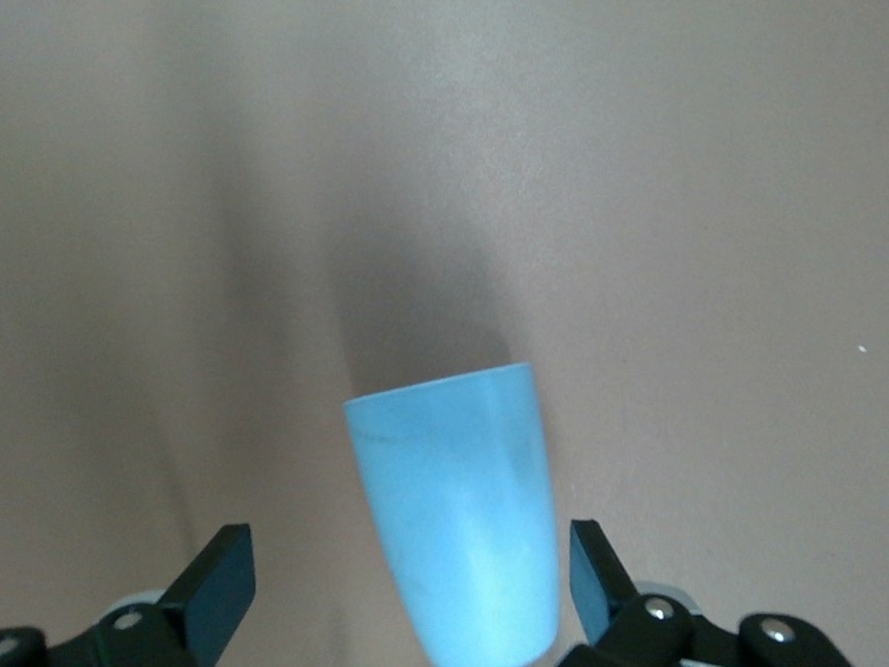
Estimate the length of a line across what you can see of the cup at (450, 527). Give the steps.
Actual size ~ 6.2 cm
Endpoints: (381, 542), (553, 507)
Apparent size = sqrt((553 - 381)**2 + (542 - 507)**2) = 176 px
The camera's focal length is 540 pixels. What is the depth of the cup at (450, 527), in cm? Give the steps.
Distance from the camera = focal length * actual size / apparent size = 540 * 6.2 / 176 = 19.0 cm
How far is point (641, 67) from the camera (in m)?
0.26
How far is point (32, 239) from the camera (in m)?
0.28
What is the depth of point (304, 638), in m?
0.24
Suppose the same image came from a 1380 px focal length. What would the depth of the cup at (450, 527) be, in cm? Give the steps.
Distance from the camera = focal length * actual size / apparent size = 1380 * 6.2 / 176 = 48.6 cm
